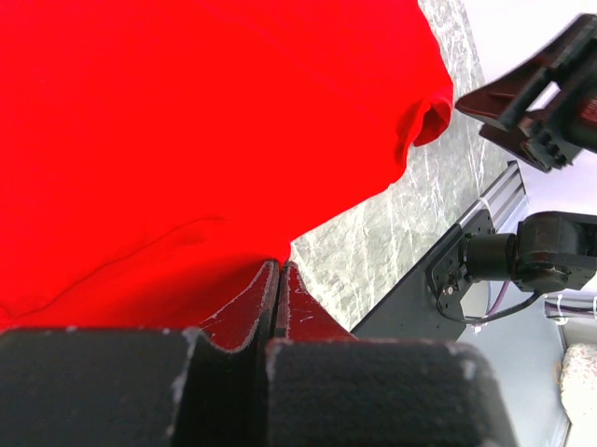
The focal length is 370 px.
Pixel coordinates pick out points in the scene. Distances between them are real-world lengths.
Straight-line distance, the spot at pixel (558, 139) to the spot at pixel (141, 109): 0.33 metres.
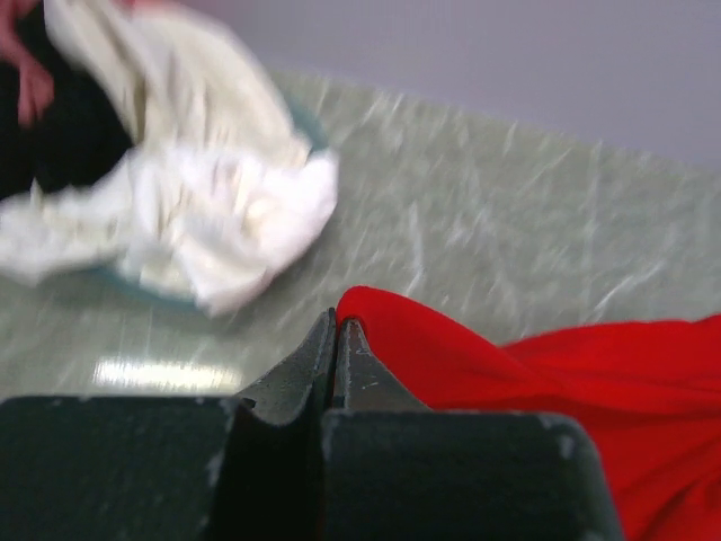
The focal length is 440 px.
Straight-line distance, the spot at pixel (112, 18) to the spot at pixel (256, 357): 0.31 metres.
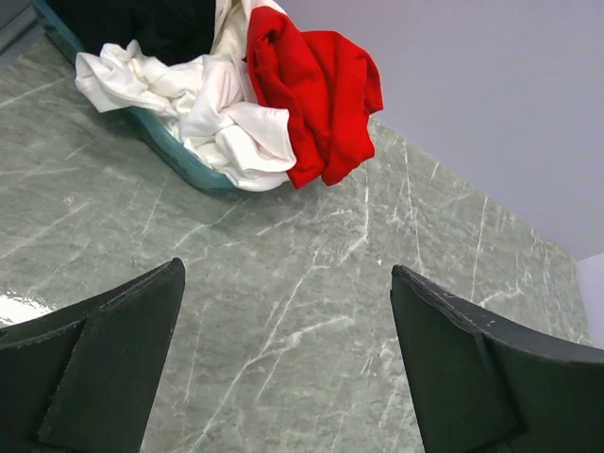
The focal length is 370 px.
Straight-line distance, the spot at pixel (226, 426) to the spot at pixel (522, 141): 0.67 metres.
